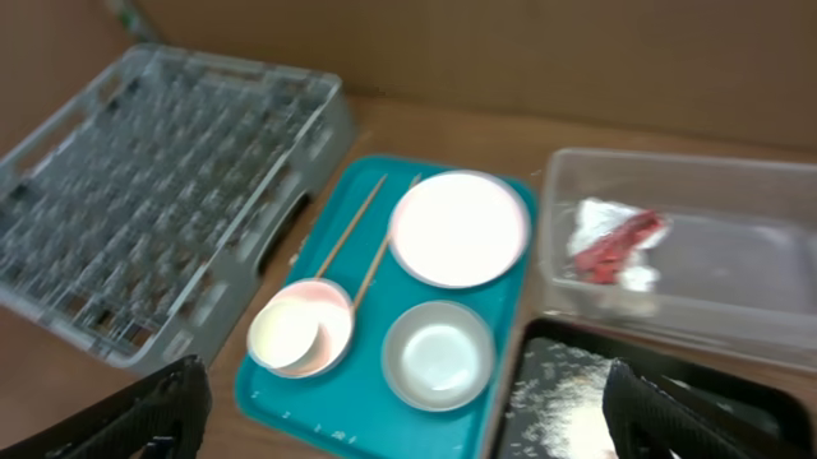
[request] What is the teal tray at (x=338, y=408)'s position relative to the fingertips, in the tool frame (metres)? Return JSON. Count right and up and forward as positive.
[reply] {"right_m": -0.079, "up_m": -0.321, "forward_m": 0.278}
